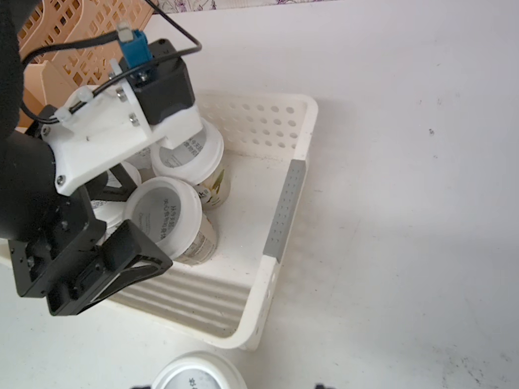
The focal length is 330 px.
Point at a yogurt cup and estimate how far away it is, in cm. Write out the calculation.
Position in the image: (164, 208)
Opposite edges: (139, 186), (214, 251)
Size in pixels = √((214 − 139)² + (251 − 186)²) = 99 px
True size ≈ 9.2 cm
Depth = focal length × true size / size in pixels = 330 × 9.2 / 99 = 30.7 cm
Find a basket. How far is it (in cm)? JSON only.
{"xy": [210, 299], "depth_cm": 32.1}
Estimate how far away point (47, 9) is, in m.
0.499
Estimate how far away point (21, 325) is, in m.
0.373
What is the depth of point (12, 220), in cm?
18.3
